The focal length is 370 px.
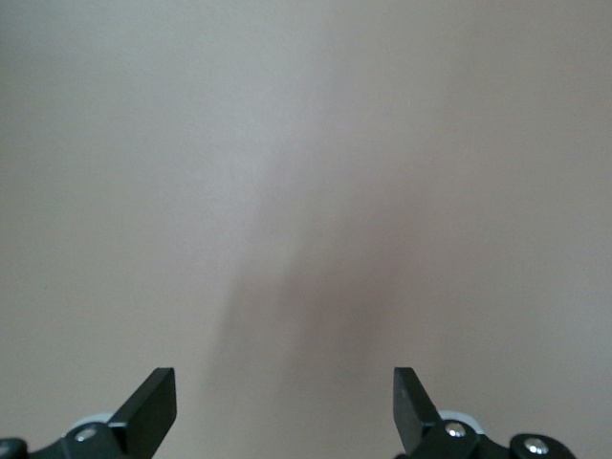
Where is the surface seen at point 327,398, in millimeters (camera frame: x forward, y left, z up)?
(327, -16, -146)

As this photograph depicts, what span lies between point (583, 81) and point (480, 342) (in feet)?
0.796

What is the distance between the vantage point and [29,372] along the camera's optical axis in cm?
30.7

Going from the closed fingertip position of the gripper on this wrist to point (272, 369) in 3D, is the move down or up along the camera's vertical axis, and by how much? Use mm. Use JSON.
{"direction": "down", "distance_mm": 56}

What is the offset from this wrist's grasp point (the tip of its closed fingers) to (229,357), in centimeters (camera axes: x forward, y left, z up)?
(15.3, 5.8, -4.4)

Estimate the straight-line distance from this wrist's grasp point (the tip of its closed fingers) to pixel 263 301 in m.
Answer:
0.154

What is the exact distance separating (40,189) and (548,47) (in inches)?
17.24

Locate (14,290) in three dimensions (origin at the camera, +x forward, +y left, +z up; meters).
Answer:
(0.304, 0.243, -0.047)

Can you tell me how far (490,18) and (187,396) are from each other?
40.9cm

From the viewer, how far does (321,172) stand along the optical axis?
0.310 metres

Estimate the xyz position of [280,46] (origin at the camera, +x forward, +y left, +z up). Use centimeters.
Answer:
(29.9, 2.3, 15.2)

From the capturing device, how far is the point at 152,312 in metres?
0.309

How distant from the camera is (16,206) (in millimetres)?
299

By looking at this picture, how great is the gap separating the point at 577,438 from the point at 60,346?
46.5 centimetres

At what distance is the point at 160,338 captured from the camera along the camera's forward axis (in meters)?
0.310

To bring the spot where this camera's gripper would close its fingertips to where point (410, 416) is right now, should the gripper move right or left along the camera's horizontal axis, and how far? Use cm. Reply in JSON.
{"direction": "right", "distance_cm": 4.4}

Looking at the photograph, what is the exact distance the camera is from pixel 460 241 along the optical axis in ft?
1.047

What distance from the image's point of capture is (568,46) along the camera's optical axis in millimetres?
311

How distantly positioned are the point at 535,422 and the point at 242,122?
0.375 m

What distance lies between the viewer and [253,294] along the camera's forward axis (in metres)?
0.315

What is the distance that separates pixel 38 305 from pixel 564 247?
1.492ft

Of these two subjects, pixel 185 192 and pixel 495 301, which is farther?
pixel 495 301

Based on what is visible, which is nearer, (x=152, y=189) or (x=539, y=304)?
(x=152, y=189)

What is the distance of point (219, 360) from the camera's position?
1.040ft

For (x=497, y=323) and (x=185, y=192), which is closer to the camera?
(x=185, y=192)
